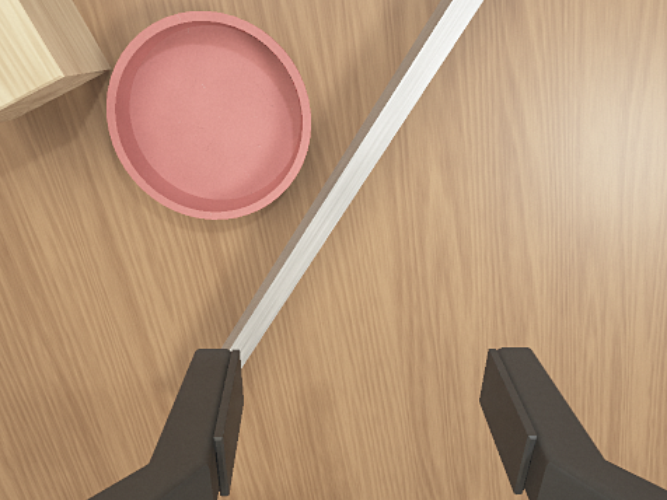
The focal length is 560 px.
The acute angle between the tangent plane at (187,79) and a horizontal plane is 0°.
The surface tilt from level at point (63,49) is 90°.
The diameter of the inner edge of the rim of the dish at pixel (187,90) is 67 mm.
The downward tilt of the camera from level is 69°.
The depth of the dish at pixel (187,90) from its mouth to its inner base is 13 mm.
